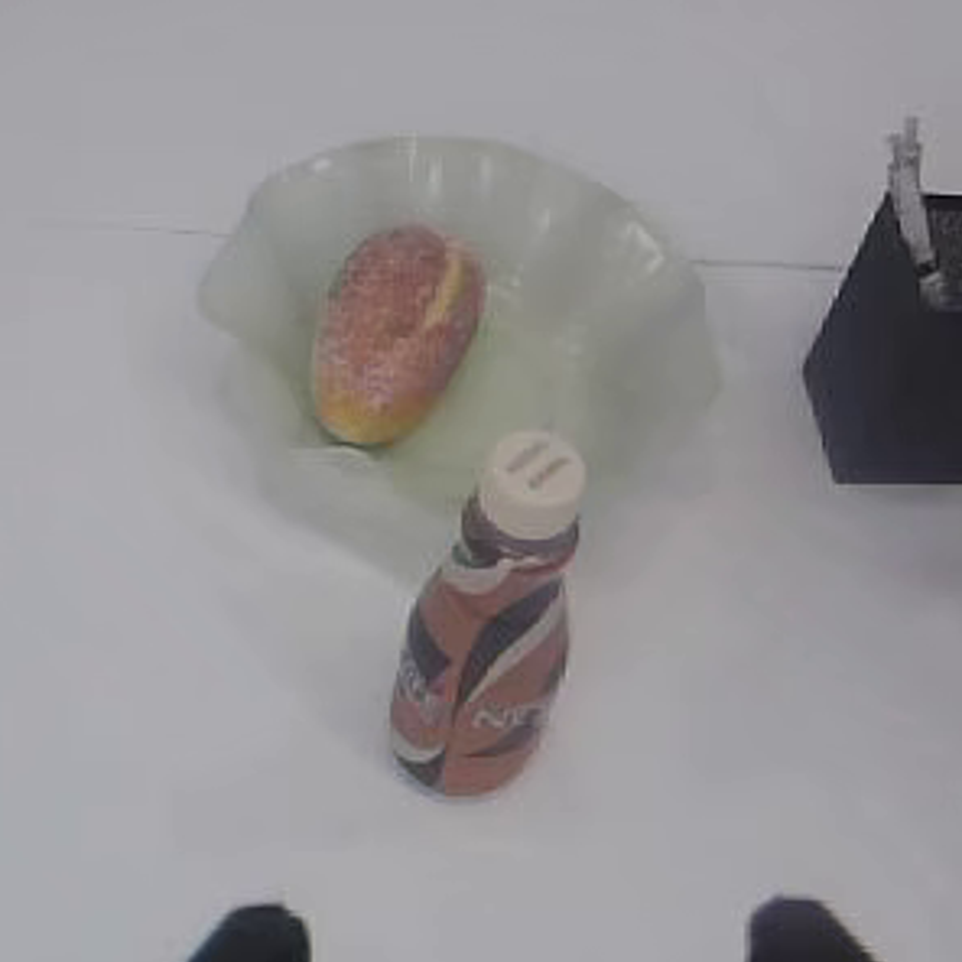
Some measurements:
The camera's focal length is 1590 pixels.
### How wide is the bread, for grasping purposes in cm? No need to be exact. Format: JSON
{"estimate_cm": 6}

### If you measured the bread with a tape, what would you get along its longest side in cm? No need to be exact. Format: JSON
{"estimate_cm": 10}

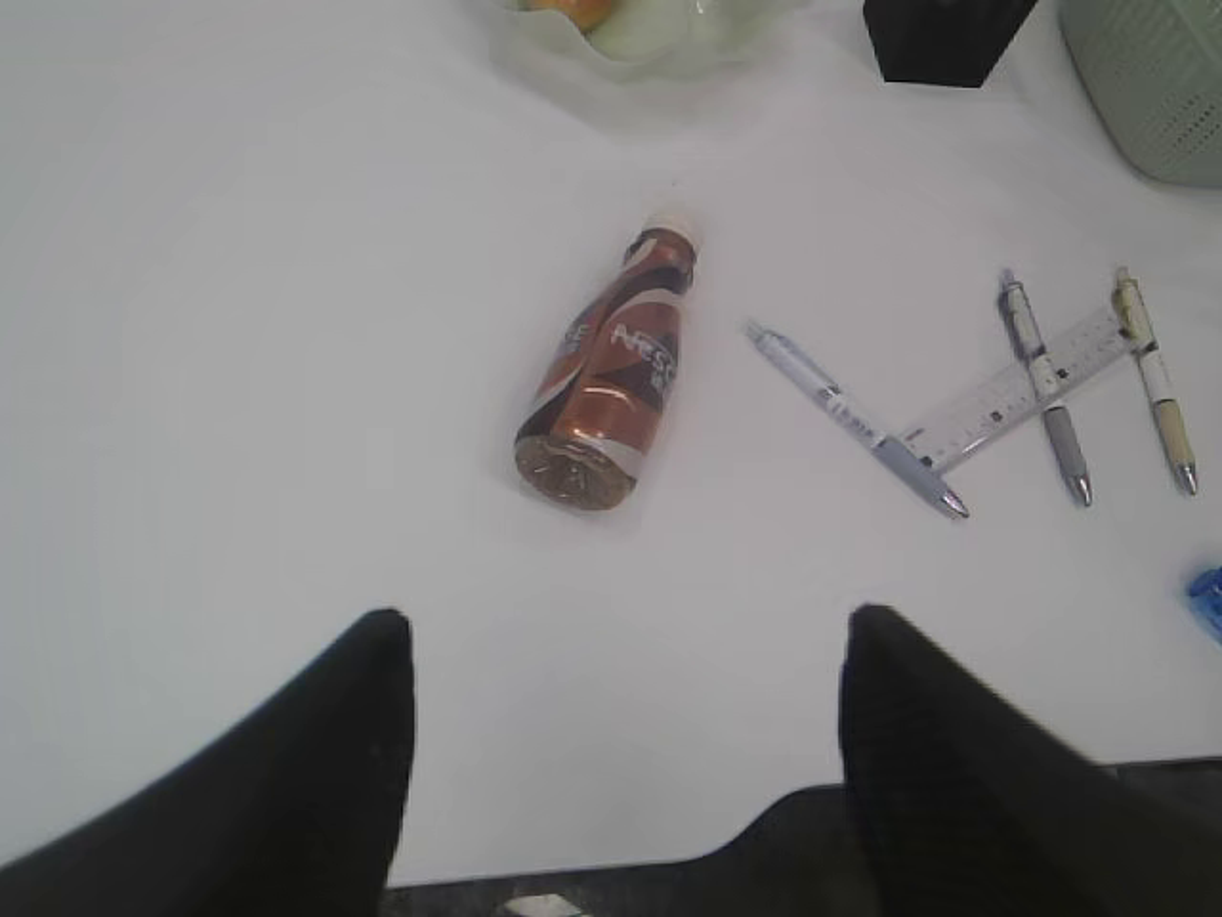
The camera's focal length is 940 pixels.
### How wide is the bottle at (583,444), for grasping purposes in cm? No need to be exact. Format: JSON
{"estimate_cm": 5}

